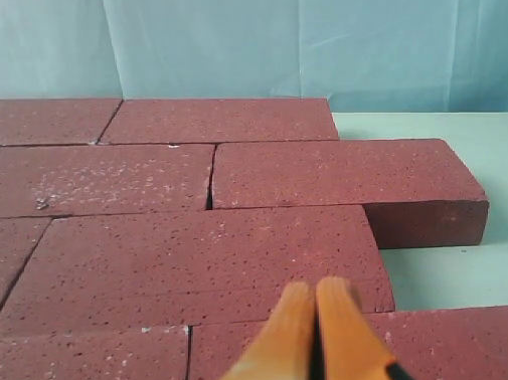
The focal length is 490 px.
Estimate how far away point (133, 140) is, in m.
0.487
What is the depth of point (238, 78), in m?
0.693
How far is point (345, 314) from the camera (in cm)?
9.8
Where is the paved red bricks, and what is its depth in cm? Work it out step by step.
Location: (200, 257)
Edges: (20, 278), (379, 256)
Size in the image = √((379 - 20)² + (278 - 256)²) = 360 px
Real size ≈ 23.5 cm
Distance from the camera = focal length × real size / size in the image = 490 × 23.5 / 360 = 32.0 cm
